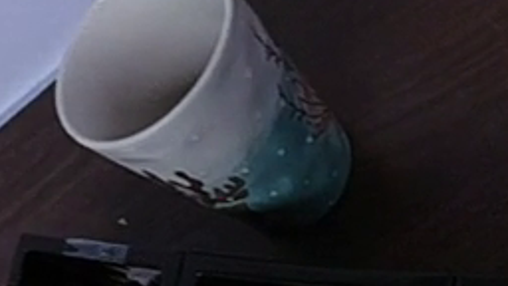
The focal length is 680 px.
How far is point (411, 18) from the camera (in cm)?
39.1
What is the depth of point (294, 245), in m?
0.356
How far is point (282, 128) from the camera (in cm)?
28.9
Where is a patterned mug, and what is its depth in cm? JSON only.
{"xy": [211, 74], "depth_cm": 23.9}
